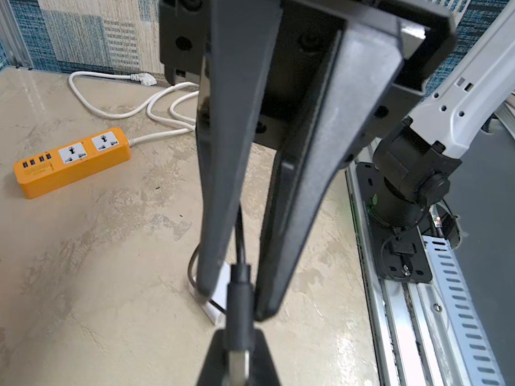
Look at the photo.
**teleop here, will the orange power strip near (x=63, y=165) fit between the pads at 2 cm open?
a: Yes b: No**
b: No

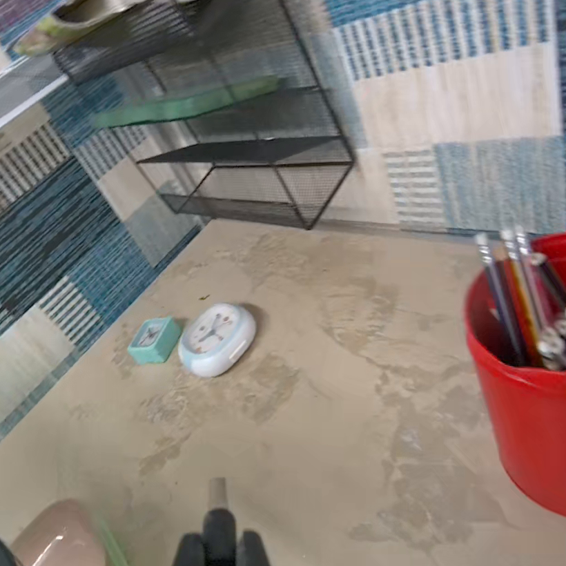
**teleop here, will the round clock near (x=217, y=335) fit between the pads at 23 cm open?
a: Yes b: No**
a: Yes

